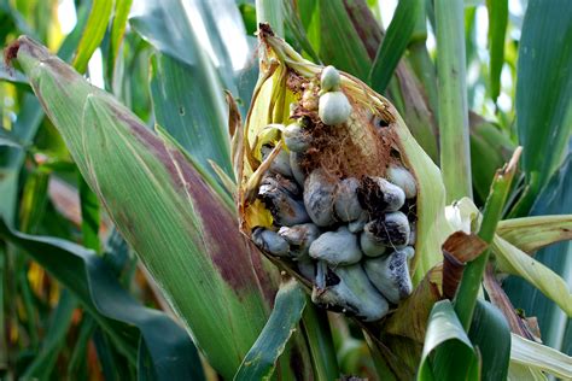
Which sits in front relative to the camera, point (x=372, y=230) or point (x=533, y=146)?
point (x=372, y=230)
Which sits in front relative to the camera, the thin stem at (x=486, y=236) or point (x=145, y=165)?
the thin stem at (x=486, y=236)
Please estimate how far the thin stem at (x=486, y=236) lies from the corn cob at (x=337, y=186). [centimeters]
8.8 cm
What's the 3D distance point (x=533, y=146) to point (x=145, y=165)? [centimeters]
34.3 cm
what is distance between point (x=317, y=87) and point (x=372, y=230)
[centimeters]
9.0 cm
